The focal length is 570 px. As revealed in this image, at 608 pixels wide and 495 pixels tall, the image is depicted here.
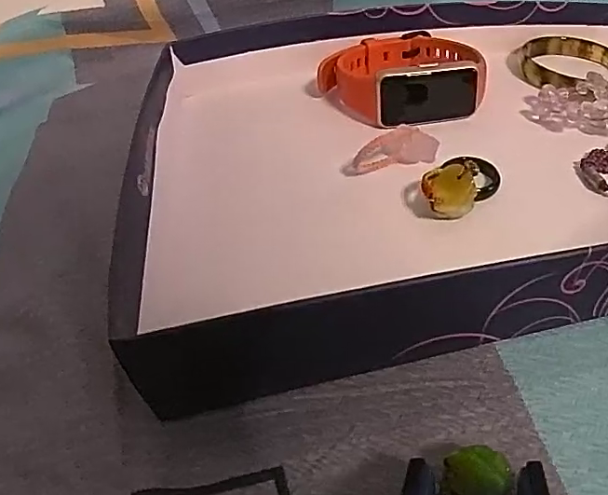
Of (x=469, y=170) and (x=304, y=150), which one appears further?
(x=304, y=150)

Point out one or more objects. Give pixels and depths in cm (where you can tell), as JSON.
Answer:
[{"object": "bangle", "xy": [576, 48]}, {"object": "green pendant", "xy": [479, 475], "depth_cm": 10.9}, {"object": "orange smartwatch", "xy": [406, 85], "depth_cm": 21.8}, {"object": "dark blue box", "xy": [372, 332], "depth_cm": 13.4}]

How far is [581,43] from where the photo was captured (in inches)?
10.67

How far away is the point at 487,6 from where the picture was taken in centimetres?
26.5

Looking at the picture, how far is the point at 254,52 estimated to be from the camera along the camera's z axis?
0.27 meters

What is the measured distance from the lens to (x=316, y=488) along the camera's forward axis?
12.4cm

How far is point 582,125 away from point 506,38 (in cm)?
8.1

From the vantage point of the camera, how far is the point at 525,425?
5.00 inches

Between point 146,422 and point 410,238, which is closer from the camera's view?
point 146,422

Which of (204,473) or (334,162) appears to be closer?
(204,473)

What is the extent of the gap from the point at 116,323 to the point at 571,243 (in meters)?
0.14

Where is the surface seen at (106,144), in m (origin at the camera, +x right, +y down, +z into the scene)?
(-0.092, -0.048, 0.250)

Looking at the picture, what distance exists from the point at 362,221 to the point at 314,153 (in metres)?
0.05

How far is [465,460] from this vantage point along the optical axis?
0.11m

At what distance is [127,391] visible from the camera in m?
0.15

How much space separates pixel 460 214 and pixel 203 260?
0.08m

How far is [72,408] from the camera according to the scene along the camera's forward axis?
0.15 metres

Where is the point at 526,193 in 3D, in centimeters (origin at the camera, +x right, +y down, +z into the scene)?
(7.7, -2.0, 19.0)
